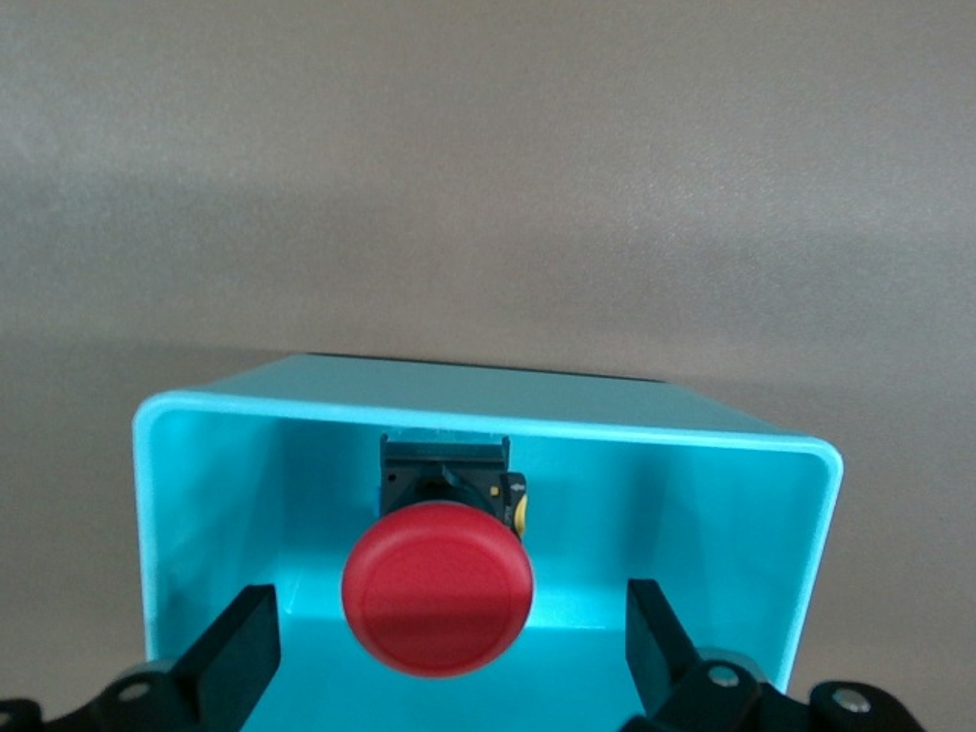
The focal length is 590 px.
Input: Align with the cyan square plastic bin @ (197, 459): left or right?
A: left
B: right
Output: A
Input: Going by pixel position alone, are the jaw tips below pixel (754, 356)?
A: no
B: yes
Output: B
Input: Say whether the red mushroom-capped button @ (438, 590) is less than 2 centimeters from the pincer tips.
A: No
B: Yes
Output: A
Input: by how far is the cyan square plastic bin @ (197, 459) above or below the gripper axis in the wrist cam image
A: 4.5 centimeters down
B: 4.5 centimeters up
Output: B
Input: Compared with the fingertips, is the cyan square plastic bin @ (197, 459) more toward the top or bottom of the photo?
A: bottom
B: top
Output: B
